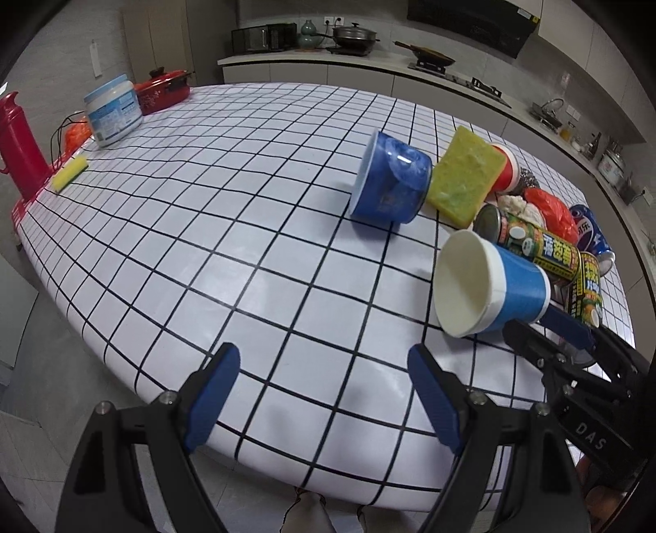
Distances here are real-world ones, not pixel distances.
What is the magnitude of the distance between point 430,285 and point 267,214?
0.15m

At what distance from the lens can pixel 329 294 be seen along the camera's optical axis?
0.578 feet

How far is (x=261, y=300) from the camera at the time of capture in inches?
6.78

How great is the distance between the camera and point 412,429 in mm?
127

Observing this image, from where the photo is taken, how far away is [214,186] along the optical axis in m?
0.24

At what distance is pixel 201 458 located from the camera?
0.74m

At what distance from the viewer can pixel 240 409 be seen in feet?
0.43

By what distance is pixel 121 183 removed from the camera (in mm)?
257

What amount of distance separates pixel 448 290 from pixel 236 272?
0.16m

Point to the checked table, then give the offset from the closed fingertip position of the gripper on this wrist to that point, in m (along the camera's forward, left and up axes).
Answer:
[205, 254], offset (0.061, 0.094, 0.056)

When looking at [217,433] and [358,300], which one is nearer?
[217,433]

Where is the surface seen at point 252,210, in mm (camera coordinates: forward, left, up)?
(219, 62, 64)

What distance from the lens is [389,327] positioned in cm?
16.4

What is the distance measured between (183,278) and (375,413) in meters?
0.17

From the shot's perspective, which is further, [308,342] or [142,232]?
[142,232]

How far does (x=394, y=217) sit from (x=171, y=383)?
20.5 cm

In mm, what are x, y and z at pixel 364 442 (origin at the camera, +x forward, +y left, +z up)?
(124, -27, -96)
